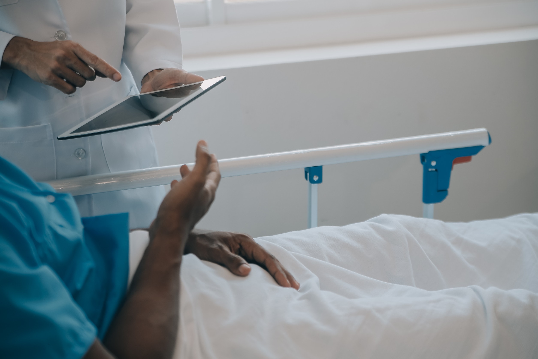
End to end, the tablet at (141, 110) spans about 23.8 cm.
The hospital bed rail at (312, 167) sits 100.3 cm from the camera.
